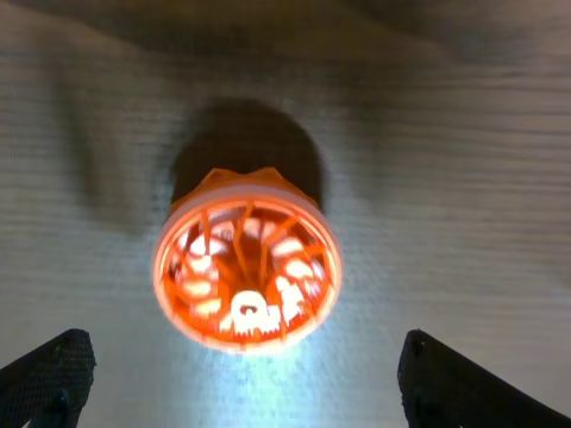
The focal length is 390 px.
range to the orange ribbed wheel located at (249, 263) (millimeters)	99
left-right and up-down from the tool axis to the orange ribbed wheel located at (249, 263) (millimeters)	right: 3; up: 17
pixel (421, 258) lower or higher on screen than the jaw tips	higher
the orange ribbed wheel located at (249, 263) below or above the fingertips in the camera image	above
